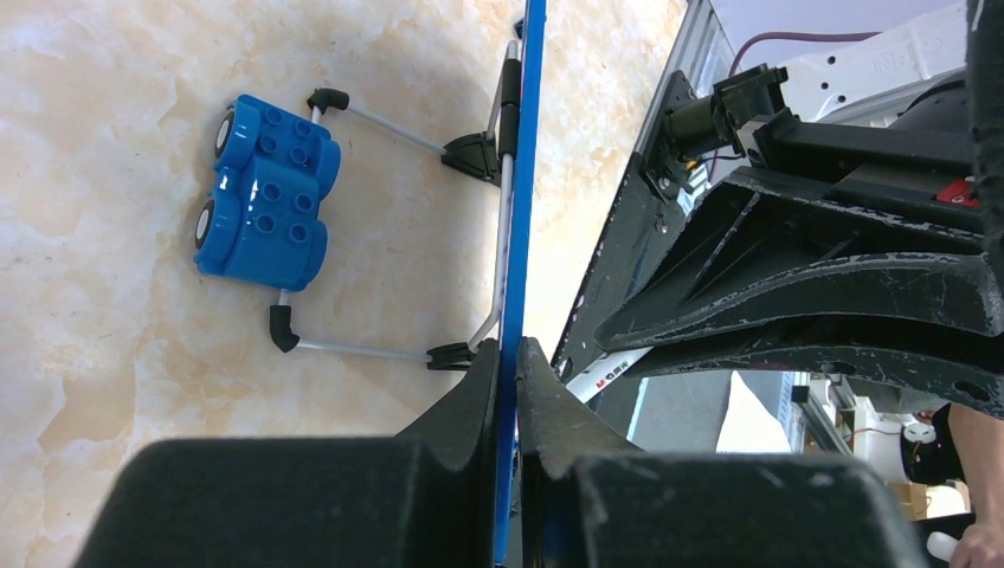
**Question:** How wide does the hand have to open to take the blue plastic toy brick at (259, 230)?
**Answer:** roughly 4.8 centimeters

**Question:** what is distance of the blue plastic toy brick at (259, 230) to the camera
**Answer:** roughly 23.4 centimeters

